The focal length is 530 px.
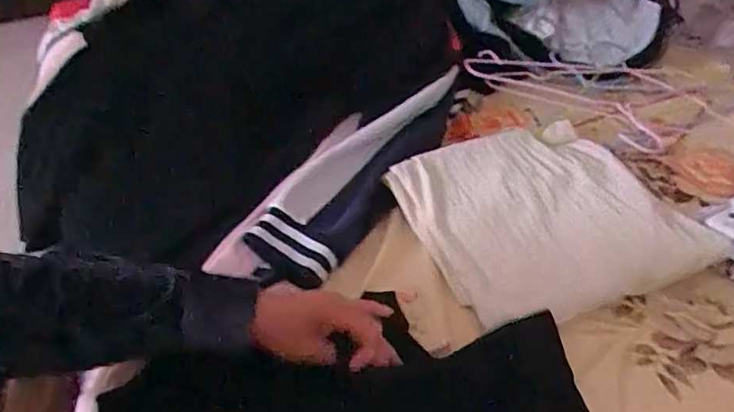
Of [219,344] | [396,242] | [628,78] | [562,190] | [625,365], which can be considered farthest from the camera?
[628,78]

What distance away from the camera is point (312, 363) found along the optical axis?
443 mm

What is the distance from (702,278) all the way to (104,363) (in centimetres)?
58.3

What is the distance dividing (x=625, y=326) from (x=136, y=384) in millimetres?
448

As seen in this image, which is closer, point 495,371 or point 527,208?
point 495,371

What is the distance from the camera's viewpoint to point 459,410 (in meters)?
0.437

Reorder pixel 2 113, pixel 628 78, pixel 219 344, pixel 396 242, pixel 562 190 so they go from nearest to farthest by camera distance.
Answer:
1. pixel 219 344
2. pixel 396 242
3. pixel 562 190
4. pixel 2 113
5. pixel 628 78

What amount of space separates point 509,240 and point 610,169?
0.177 metres

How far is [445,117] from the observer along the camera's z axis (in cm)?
77.2

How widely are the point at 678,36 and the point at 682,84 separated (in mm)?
85

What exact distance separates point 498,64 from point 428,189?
12.29 inches

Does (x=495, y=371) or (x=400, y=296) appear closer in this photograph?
(x=495, y=371)

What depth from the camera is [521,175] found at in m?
0.626

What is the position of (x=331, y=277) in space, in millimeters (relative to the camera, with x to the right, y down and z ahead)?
(-37, 74, 548)

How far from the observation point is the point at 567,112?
0.798 m

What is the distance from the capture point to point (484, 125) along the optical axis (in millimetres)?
807

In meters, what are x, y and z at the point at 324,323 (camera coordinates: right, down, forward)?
(-0.035, 0.097, 0.437)

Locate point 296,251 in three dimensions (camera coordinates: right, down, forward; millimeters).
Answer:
(-73, 47, 546)

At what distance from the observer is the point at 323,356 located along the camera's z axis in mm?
441

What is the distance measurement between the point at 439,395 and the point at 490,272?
15.1 cm

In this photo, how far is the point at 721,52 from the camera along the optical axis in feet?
2.942

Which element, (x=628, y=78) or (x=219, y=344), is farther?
(x=628, y=78)

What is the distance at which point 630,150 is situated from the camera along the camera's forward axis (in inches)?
29.94
